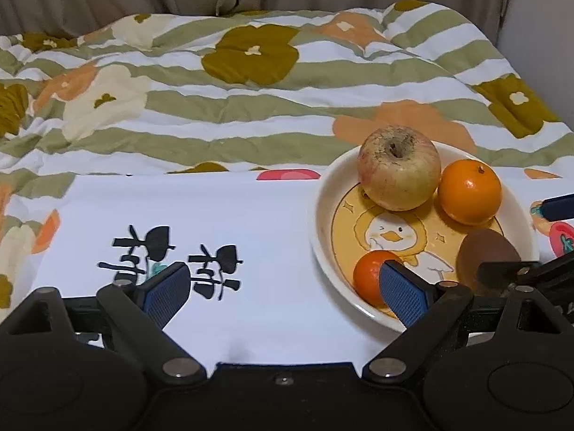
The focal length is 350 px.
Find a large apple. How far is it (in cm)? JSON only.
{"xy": [397, 161], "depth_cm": 26.4}
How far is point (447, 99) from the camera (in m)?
0.69
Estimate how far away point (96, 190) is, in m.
0.34
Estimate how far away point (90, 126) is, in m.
0.72
